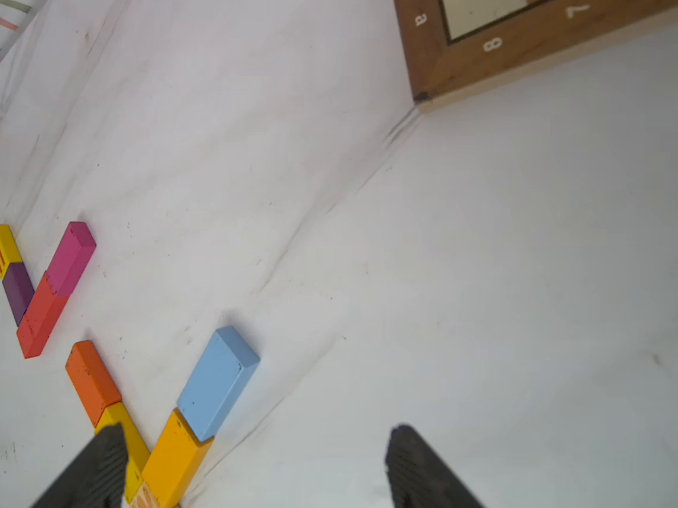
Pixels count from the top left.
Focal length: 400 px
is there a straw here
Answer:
No
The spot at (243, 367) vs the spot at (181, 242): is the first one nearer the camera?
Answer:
Yes
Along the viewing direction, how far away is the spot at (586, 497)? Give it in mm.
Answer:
171mm
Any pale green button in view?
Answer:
No
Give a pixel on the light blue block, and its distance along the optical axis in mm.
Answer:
(218, 381), 227mm
